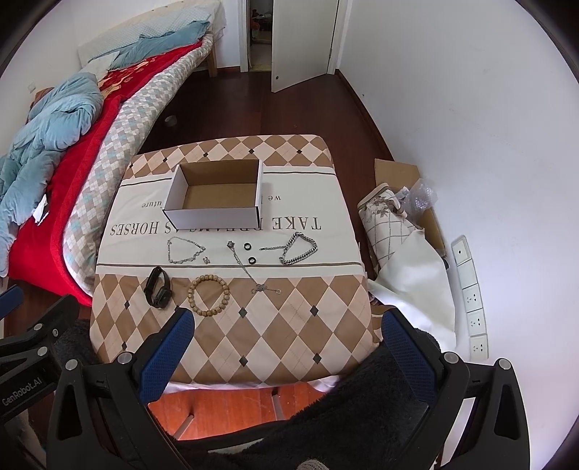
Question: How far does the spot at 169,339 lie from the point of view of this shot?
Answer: approximately 8.0 centimetres

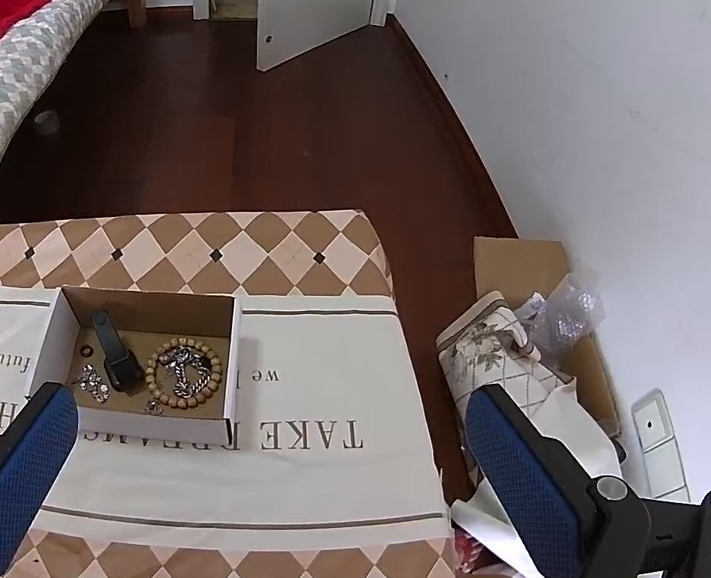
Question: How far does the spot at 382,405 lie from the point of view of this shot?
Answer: approximately 46.3 centimetres

